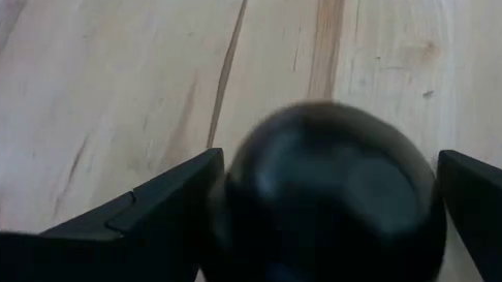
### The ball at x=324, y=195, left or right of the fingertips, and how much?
0.5 centimeters left

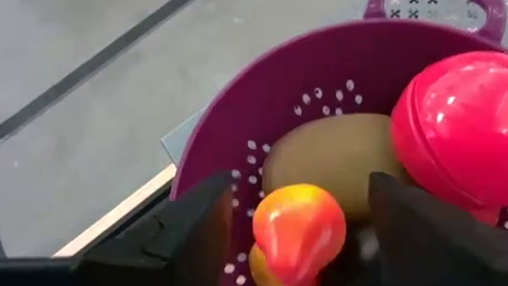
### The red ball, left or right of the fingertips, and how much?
5.4 centimeters right

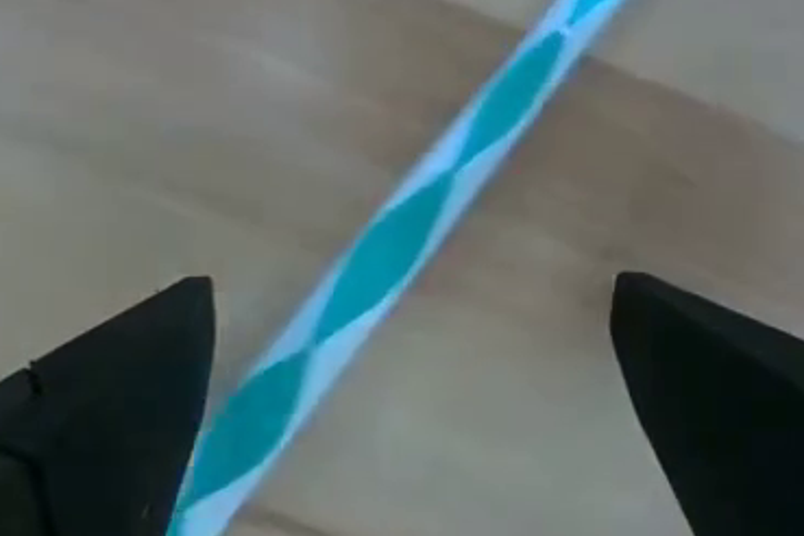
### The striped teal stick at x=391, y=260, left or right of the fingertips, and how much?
0.6 centimeters left

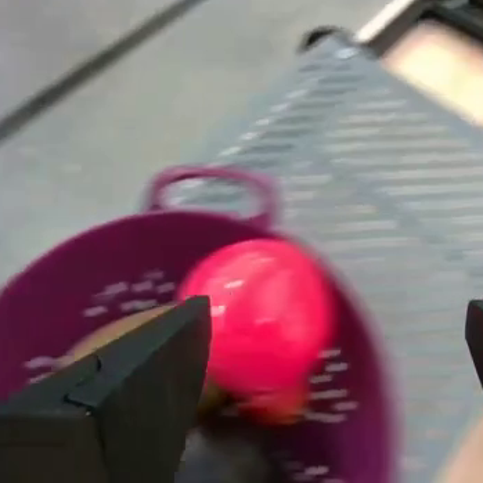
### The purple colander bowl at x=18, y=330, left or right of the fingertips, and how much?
11.5 centimeters left

